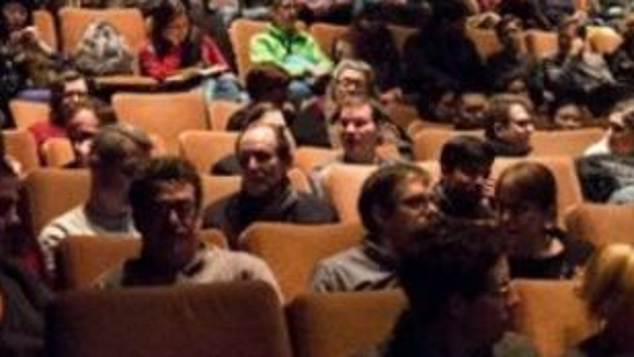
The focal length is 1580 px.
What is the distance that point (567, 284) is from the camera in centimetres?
304

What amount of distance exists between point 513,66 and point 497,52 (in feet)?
0.37

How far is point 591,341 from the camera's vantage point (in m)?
2.84

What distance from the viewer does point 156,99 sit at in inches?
220

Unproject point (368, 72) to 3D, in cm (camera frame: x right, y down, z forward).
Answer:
(19, -39, 589)

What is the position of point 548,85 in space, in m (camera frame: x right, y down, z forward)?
(1.04, -0.42, 7.06)

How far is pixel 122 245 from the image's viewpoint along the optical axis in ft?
10.4

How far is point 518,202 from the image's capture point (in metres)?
3.42

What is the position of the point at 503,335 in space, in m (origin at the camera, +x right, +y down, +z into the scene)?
(0.31, 0.26, 2.64)

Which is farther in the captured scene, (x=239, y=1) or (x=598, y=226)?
(x=239, y=1)

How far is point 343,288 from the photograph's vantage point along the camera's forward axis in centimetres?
318

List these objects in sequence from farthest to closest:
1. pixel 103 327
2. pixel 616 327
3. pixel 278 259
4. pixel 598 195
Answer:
1. pixel 598 195
2. pixel 278 259
3. pixel 616 327
4. pixel 103 327

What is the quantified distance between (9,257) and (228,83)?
3.36 m

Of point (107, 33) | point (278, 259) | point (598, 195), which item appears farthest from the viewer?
point (107, 33)

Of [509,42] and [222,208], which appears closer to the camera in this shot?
[222,208]

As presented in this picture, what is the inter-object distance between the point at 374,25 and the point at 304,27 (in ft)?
1.18

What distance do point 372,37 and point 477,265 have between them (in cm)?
465

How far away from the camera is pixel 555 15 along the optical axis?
810cm

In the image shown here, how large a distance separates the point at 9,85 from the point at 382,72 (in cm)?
179

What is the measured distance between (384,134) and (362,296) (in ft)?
9.39

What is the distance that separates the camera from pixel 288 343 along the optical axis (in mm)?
2526

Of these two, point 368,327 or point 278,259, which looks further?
point 278,259

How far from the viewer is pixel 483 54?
23.9 ft
